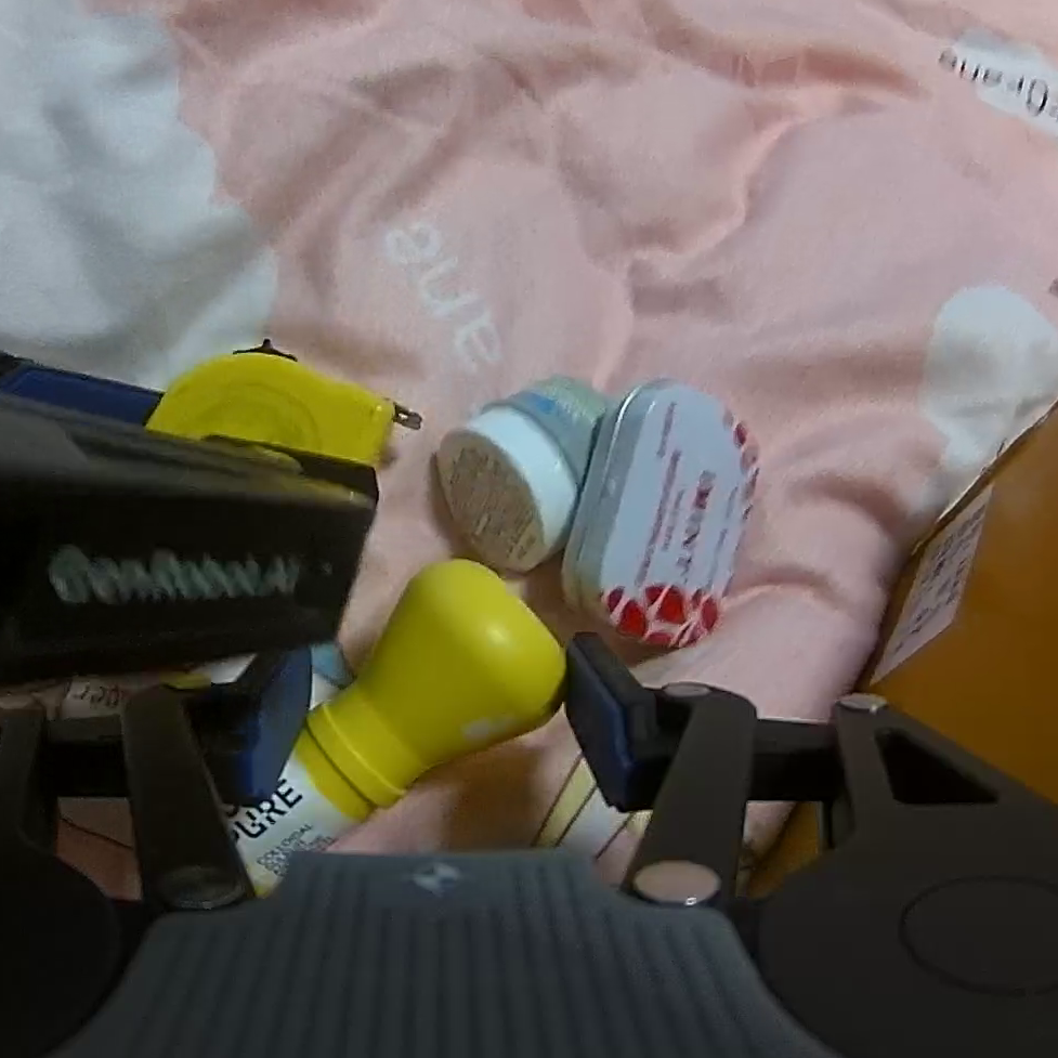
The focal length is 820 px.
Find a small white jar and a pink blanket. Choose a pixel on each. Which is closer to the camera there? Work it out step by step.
Small white jar: pixel (507, 475), depth ~ 18.8 cm
Pink blanket: pixel (560, 109), depth ~ 25.3 cm
Compare the depths: 18.8 < 25.3
Answer: small white jar
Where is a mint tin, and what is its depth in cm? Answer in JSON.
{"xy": [658, 516], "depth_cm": 17.8}
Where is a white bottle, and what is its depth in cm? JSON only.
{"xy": [444, 693], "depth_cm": 13.0}
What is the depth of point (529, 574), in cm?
19.8
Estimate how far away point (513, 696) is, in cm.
12.8
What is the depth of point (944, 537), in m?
0.21
